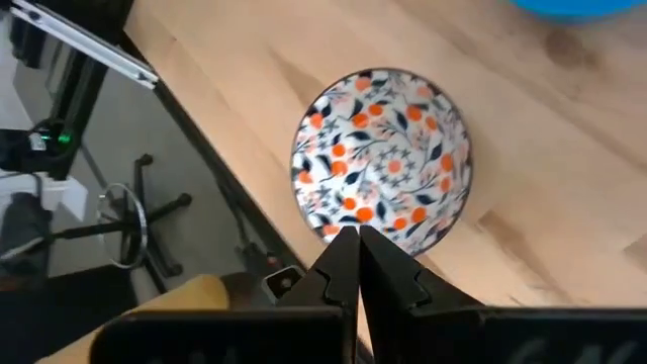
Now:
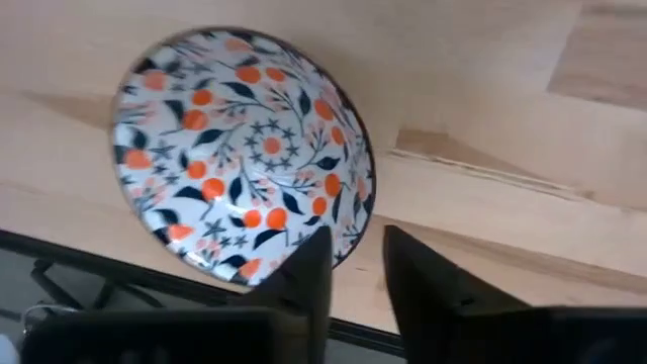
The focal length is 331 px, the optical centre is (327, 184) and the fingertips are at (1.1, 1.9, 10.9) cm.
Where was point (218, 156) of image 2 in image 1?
[356, 151]
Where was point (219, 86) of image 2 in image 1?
[390, 110]
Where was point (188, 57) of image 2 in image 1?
[390, 83]
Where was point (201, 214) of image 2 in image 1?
[322, 178]
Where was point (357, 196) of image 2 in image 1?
[435, 226]
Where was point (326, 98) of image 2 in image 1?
[454, 155]
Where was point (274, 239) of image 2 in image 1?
[355, 225]
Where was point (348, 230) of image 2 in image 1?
[414, 244]
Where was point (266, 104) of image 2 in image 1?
[410, 138]
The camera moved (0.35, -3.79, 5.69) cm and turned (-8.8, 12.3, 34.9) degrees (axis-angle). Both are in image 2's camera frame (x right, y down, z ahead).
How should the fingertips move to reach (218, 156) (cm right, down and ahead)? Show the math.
In image 1: (356, 151)
Lens distortion: small
Corrected for the turn = (356, 151) rotated by (8.8, -12.3, -34.9) degrees = (248, 111)
Shift in y = 111 - 156 = -45 px
Pixels from centre = 111 - 184 = -73 px
Depth = (focal length * move down - pixels from centre * move ahead) / shift = (331 * (-3.79) - (-73) * 5.69) / (-45) = (-1254.49 - (-415.37)) / (-45) = -839.12 / (-45) = 18.6 cm
Right of the camera = (x - centre x) * depth / focal length = (218 - 327) * 18.6 / 331 = -6.1 cm
Down from the camera = (y - centre y) * depth / focal length = (156 - 184) * 18.6 / 331 = -1.6 cm
From the fingertips = (right, down, depth) - fingertips = (-6.1, -1.6, 18.6) - (1.1, 1.9, 10.9) = (-7.2, -3.5, 7.7) cm
Between the fingers? no
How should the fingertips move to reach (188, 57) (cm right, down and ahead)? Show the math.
In image 1: (390, 83)
Lens distortion: small
Corrected for the turn = (390, 83) rotated by (8.8, -12.3, -34.9) degrees = (235, 29)
Shift in x = 235 - 188 = 47 px
Pixels from centre = 235 - 327 = -92 px
Depth = (focal length * move right - pixels from centre * move ahead) / shift = (331 * 0.35 - (-92) * 5.69) / 47 = (115.85 - (-523.48)) / 47 = 639.33 / 47 = 13.6 cm
Right of the camera = (x - centre x) * depth / focal length = (188 - 327) * 13.6 / 331 = -5.7 cm
Down from the camera = (y - centre y) * depth / focal length = (57 - 184) * 13.6 / 331 = -5.2 cm
From the fingertips = (right, down, depth) - fingertips = (-5.7, -5.2, 13.6) - (1.1, 1.9, 10.9) = (-6.8, -7.1, 2.7) cm
Between the fingers? no
